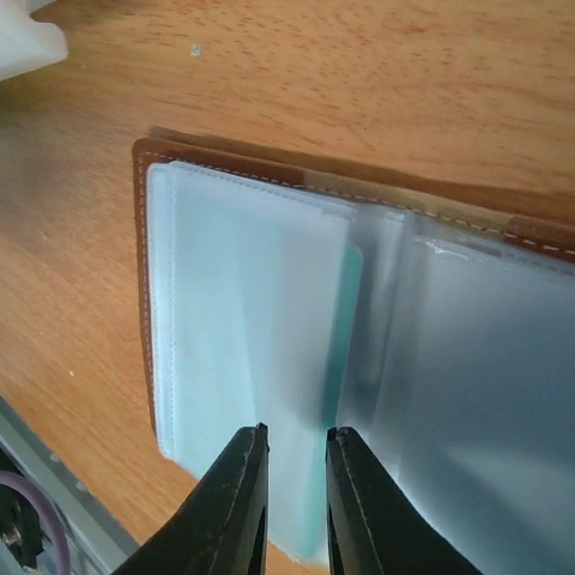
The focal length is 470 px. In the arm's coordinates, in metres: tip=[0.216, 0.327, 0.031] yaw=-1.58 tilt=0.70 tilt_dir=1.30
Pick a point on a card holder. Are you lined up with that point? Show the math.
Card holder: at (506, 374)
Spot straight below the gripper: (328, 427)
Offset right in the image ≈ 0.034 m
Offset up in the image ≈ 0.023 m
Image right, in the arm's axes = (cos(yaw), sin(yaw)) = (cos(-1.58), sin(-1.58)) = (-0.009, -1.000)
Image up, in the arm's axes = (-sin(yaw), cos(yaw)) = (1.000, -0.009)
Move = offset right * image right + offset up * image up = 0.034 * (-0.009, -1.000) + 0.023 * (1.000, -0.009) = (0.023, -0.034) m
New position = tip + move = (0.216, 0.327) + (0.023, -0.034) = (0.239, 0.293) m
Length of the move = sqrt(0.023^2 + (-0.034)^2) = 0.041 m
Lined up (within 0.02 m)? 0.041 >= 0.02, so no
